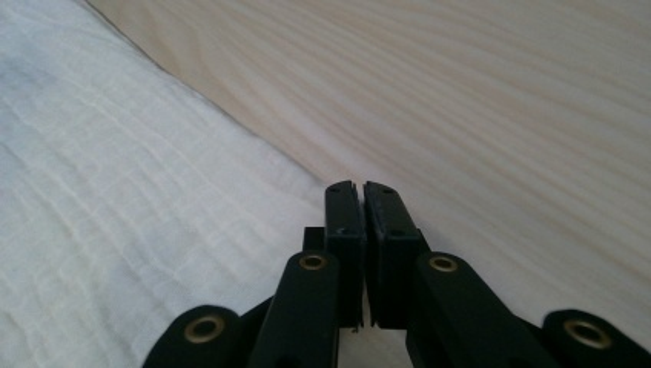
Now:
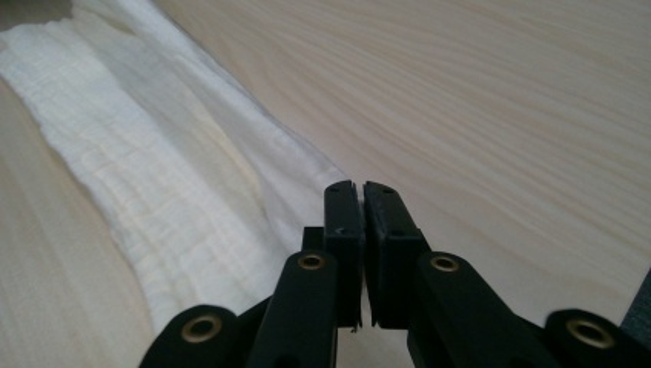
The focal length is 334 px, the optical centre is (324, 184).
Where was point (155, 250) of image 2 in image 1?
[39, 314]
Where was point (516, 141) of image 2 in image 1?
[517, 144]
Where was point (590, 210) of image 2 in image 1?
[611, 241]
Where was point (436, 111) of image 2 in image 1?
[415, 103]
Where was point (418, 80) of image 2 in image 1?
[392, 60]
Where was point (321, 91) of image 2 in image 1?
[268, 79]
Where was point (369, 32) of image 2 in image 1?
out of view
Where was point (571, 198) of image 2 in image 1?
[587, 224]
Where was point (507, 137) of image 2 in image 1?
[505, 138]
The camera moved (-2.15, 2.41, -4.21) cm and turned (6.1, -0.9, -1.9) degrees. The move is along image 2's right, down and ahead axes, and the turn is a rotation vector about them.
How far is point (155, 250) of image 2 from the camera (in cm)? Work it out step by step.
Match in image 1: (39, 314)
Lens distortion: small
Corrected for the turn = (39, 314) rotated by (-6.1, 0.9, 1.9) degrees = (30, 345)
Shift in x = 30 - 155 = -125 px
Pixels from centre = 30 - 324 = -294 px
Depth = (focal length · move right - pixels from centre · move ahead) / shift = (334 · (-2.15) - (-294) · (-4.21)) / (-125) = (-718.1 - 1237.74) / (-125) = -1955.84 / (-125) = 15.6 cm
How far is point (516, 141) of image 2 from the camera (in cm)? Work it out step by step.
Match in image 1: (517, 144)
Lens distortion: small
Corrected for the turn = (517, 144) rotated by (-6.1, 0.9, 1.9) degrees = (524, 186)
Shift in y = 186 - 141 = 45 px
Pixels from centre = 186 - 184 = 2 px
Depth = (focal length · move down - pixels from centre · move ahead) / shift = (334 · 2.41 - 2 · (-4.21)) / 45 = (804.94 - (-8.42)) / 45 = 813.36 / 45 = 18.1 cm
